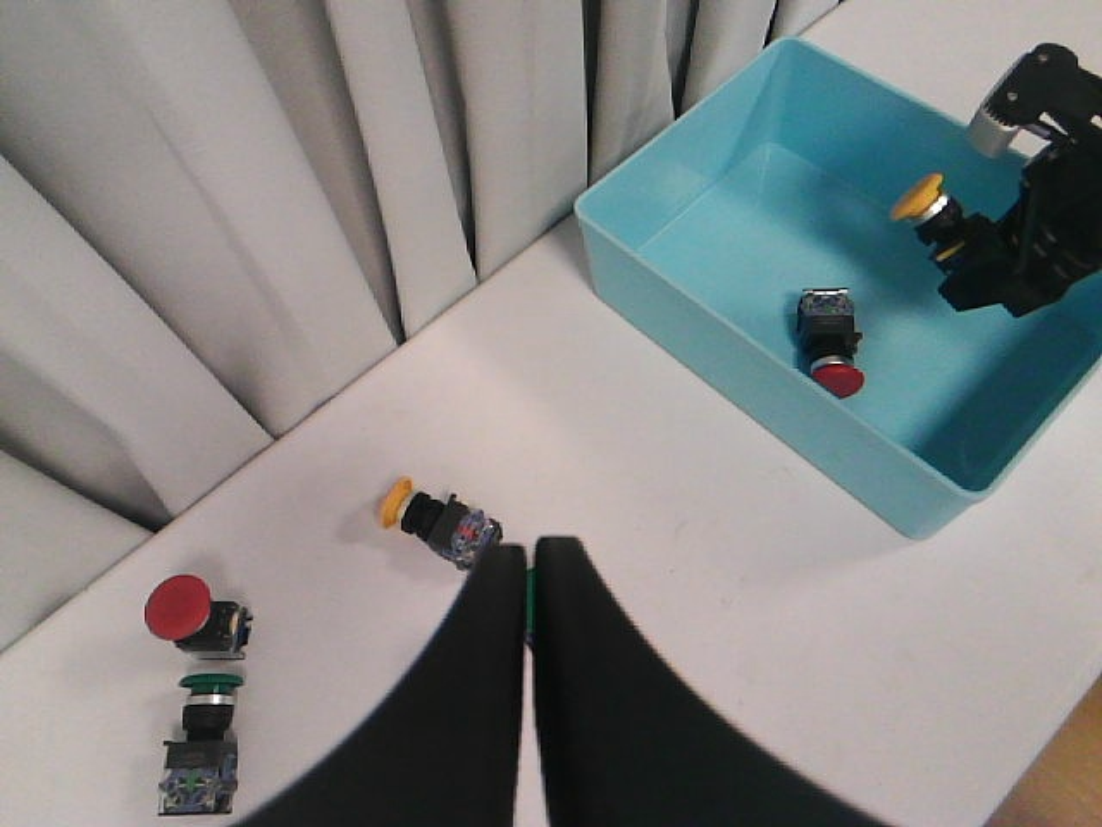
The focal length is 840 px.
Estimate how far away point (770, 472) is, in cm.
58.2
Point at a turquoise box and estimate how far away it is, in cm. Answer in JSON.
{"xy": [760, 198], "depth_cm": 69.7}
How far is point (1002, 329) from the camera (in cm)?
61.6
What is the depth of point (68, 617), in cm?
57.4
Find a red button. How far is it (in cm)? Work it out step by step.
Location: (178, 607)
Endpoints: (162, 584), (194, 631)
Size in the image = sqrt((194 - 162)^2 + (631 - 584)^2) = 57 px
Actual size ≈ 3.5 cm
Distance = focal length * actual size / size in the image = 840 * 3.5 / 57 = 51.6 cm
